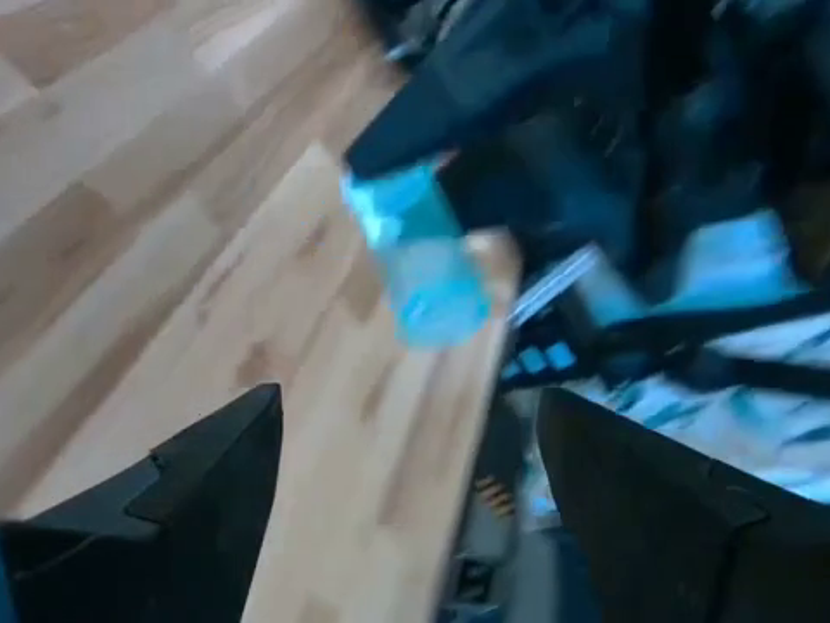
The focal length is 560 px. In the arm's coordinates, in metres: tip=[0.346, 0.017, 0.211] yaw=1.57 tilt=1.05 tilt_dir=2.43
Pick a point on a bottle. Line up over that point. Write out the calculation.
Bottle: pixel (415, 251)
Where the gripper would land: (15, 479)
Offset right in the image ≈ 0.052 m
Offset up in the image ≈ 0.070 m
Image right, in the arm's axes = (cos(yaw), sin(yaw)) = (cos(1.57), sin(1.57)) = (0.001, 1.000)
Image up, in the arm's axes = (-sin(yaw), cos(yaw)) = (-1.000, 0.001)
Move = offset right × image right + offset up × image up = 0.052 × (0.001, 1.000) + 0.070 × (-1.000, 0.001) = (-0.070, 0.052) m
New position = tip + move = (0.346, 0.017) + (-0.070, 0.052) = (0.276, 0.069) m
Distance to move = √((-0.070)² + 0.052²) = 0.087 m
Lined up already (within 0.02 m)? 0.087 ≥ 0.02, so no
